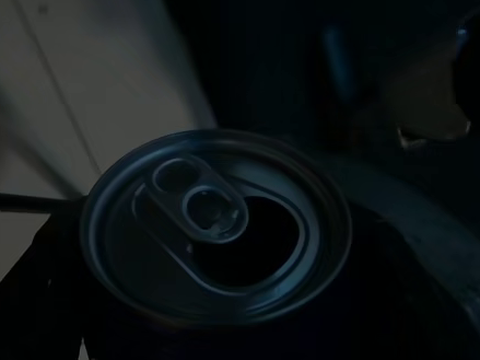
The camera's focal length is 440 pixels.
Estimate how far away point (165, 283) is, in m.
0.07
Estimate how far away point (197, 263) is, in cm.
7.3
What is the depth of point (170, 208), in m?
0.08
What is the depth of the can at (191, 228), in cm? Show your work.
True size ~ 4.6 cm
Edge pixels: (81, 228), (351, 228)
Apparent size = 351 - 81 = 270 px
Distance = focal length * true size / apparent size = 440 * 4.6 / 270 = 7.5 cm
